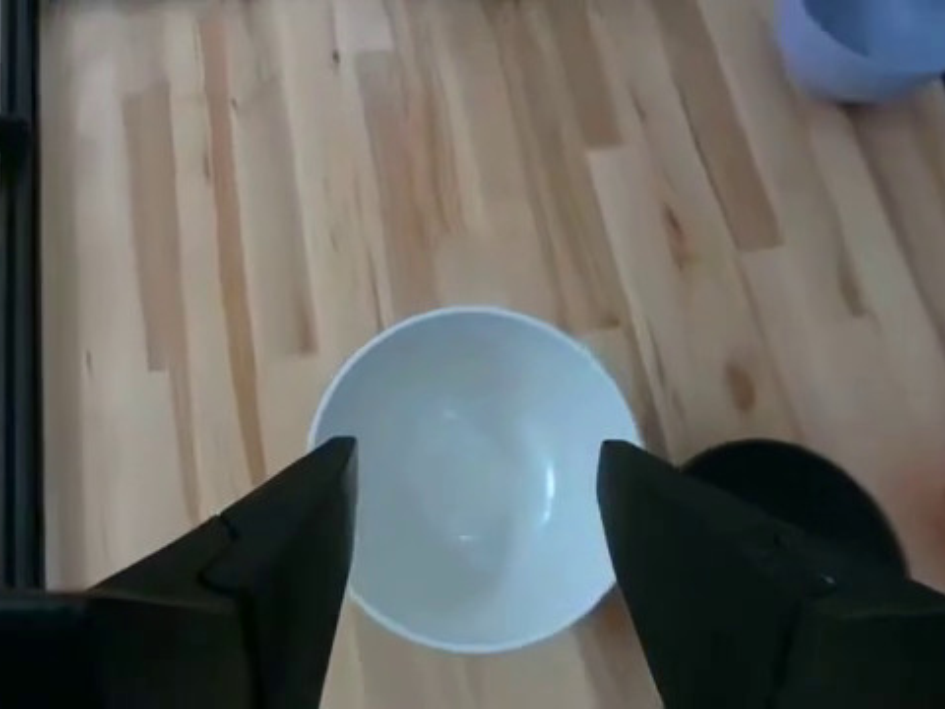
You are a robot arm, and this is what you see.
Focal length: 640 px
how much further forward from fingertips to the white bowl seen at [475, 473]
[millimetres]
Answer:
218
Looking at the wrist camera feed, what's the up/down separation between the white bowl seen at [475, 473] and the gripper's pointing line, in millimetres? Count down as positive.
Answer:
126
